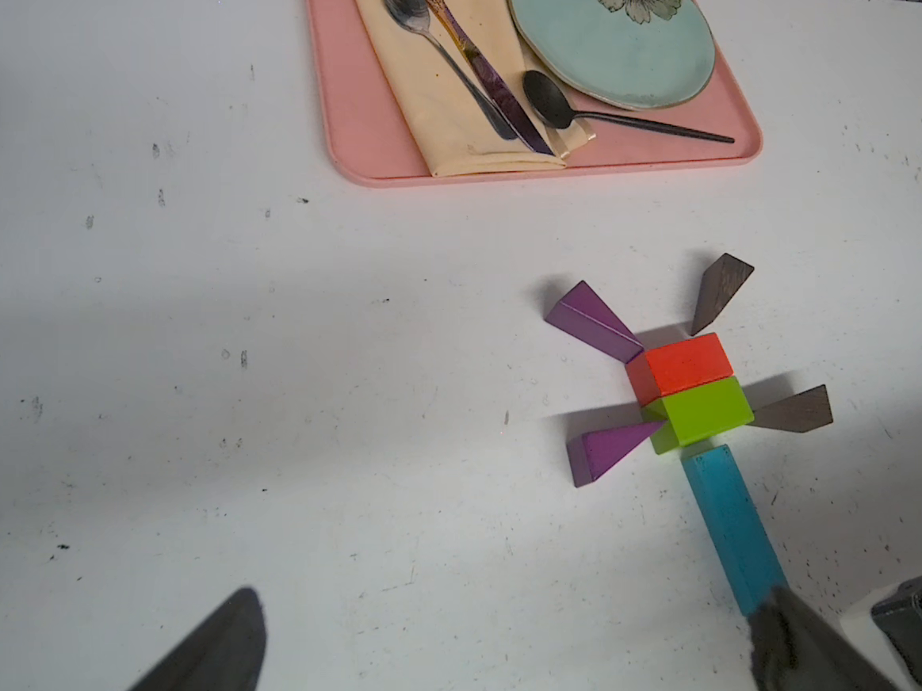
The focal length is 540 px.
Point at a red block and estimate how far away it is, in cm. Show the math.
Position in the image: (693, 363)
Endpoints: (631, 382), (724, 351)
Apparent size = √((724 - 631)² + (382 - 351)²) = 98 px
Physical size ≈ 6.6 cm
Depth = focal length · physical size / apparent size = 540 · 6.6 / 98 = 36.4 cm
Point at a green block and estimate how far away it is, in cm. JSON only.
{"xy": [709, 409], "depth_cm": 34.1}
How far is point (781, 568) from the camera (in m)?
0.326
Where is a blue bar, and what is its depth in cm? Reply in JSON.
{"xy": [751, 564], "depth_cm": 32.2}
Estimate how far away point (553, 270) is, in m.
0.390
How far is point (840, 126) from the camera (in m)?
0.546
